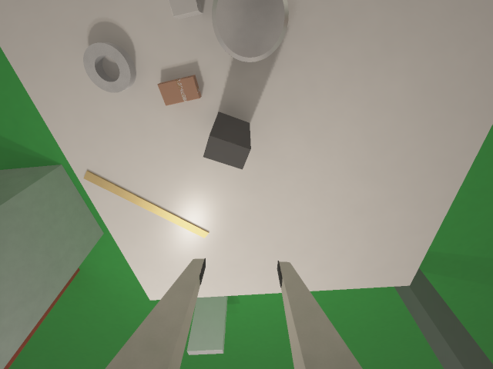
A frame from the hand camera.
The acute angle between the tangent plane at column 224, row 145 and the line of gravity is 89°.
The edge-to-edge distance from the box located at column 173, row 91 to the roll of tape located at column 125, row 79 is 3.5 cm.
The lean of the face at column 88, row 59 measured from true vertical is 90°.
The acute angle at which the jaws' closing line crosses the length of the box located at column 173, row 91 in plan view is 14°.
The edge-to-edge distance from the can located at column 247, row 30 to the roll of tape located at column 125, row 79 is 13.3 cm.
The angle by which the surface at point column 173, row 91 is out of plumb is 90°.
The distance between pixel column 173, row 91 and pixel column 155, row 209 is 24.1 cm.
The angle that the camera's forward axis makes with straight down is 33°.
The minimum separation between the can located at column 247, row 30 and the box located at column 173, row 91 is 6.2 cm.
